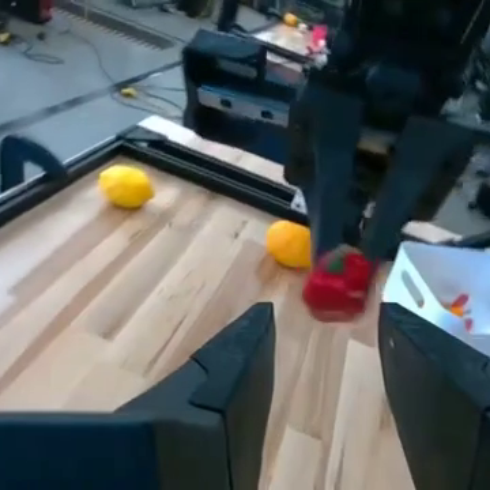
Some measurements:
Am I right that the wrinkled red pepper at <340, 276> is wider than 0.01 meters?
[A] No
[B] Yes
-> B
Judging by the image, how wide do you think the yellow lemon at <123, 181> is?
[A] 0.01 meters
[B] 0.03 meters
[C] 0.06 meters
[D] 0.14 meters
-> C
What's the range from the camera to the yellow lemon at <123, 181>?
[A] 0.96 meters
[B] 0.56 meters
-> B
